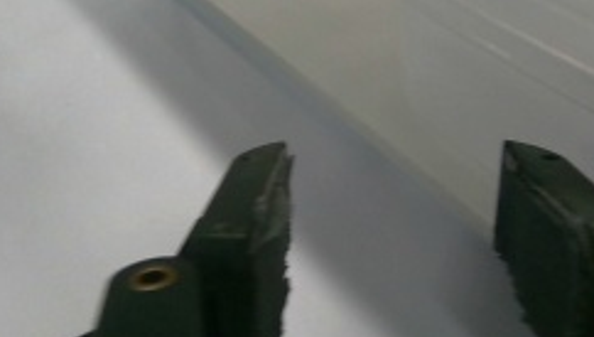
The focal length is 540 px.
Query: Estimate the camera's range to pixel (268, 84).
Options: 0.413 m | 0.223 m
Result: 0.223 m
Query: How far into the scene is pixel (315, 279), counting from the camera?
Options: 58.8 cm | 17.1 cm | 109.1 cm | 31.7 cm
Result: 17.1 cm
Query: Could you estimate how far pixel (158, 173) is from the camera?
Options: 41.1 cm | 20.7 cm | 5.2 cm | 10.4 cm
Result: 20.7 cm
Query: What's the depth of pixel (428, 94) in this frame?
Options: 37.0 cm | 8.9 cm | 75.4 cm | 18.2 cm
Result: 18.2 cm
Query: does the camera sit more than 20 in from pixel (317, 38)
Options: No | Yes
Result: No
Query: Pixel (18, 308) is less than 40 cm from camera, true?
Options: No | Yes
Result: Yes
